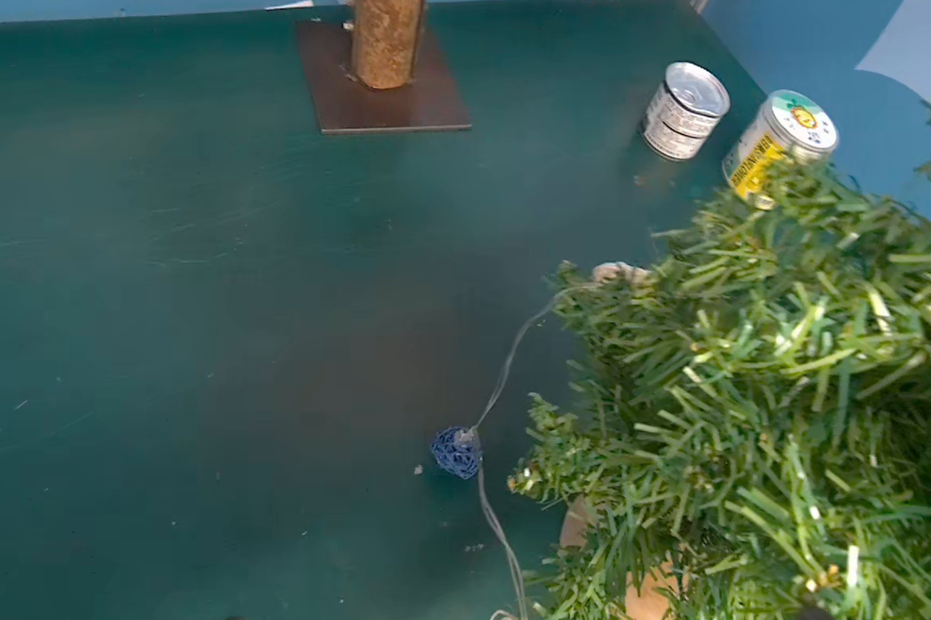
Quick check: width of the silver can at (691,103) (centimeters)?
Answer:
6.9 centimeters.
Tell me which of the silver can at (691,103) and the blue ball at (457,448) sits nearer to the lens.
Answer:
The blue ball.
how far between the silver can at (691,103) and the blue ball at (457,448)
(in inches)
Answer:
15.9 inches.
